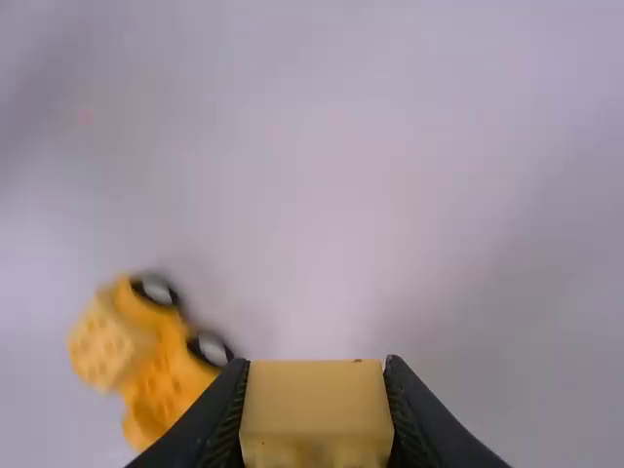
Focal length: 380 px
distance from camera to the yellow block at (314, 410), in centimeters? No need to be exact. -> 8
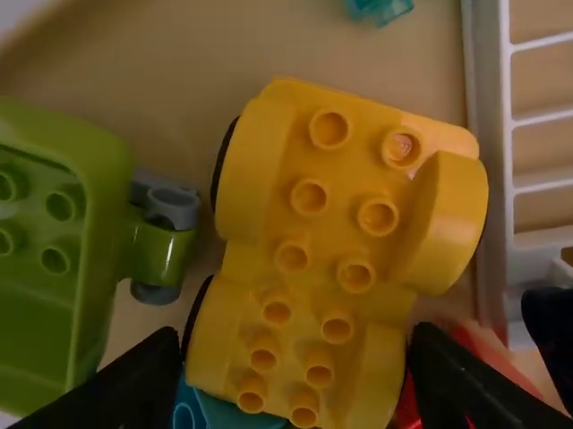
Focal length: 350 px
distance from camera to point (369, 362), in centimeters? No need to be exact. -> 8
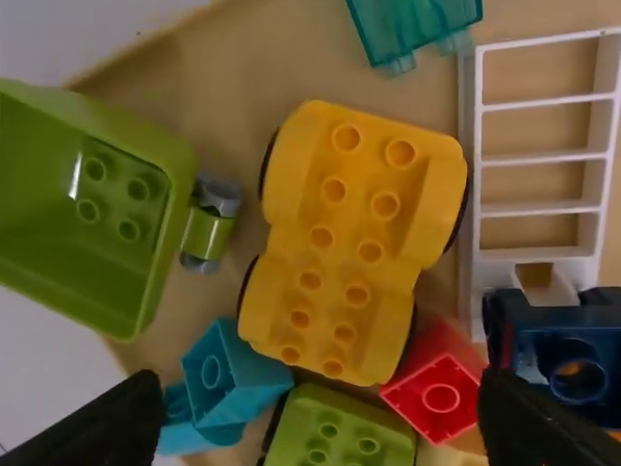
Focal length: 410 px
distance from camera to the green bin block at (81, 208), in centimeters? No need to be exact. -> 14
